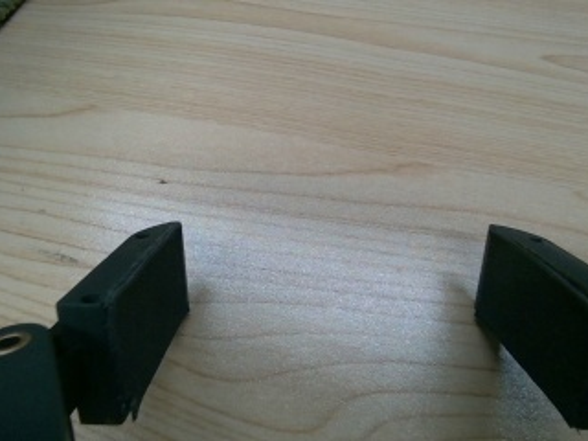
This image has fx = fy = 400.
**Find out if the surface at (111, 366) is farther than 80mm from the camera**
No.

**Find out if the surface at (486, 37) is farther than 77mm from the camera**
Yes.

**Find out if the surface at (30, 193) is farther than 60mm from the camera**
Yes.

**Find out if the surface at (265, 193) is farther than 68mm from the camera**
Yes.

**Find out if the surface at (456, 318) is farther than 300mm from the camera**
No.

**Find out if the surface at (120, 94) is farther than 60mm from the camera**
Yes.

